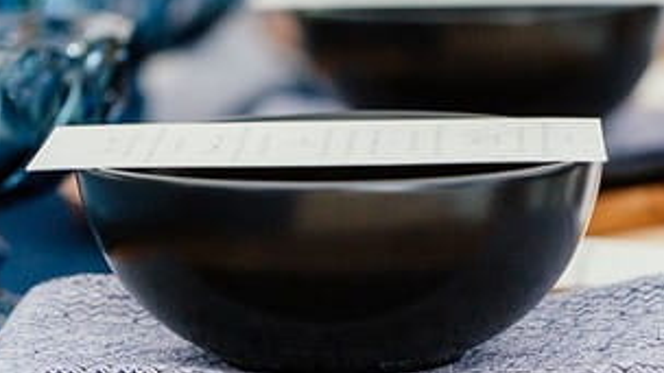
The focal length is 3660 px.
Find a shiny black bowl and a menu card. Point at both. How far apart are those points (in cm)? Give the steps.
Shiny black bowl: at (341, 256), depth ≈ 108.3 cm
Menu card: at (322, 142), depth ≈ 113.1 cm
Difference in the image plane ≈ 3.5 cm
Depth difference = 113.1 - 108.3 = 4.8 cm
Total distance = sqrt(difference in the image plane^2 + depth difference^2) = sqrt(3.5^2 + 4.8^2) = 5.9 cm
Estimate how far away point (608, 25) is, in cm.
158.0
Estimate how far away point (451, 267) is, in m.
1.092
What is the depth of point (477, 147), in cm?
112.2
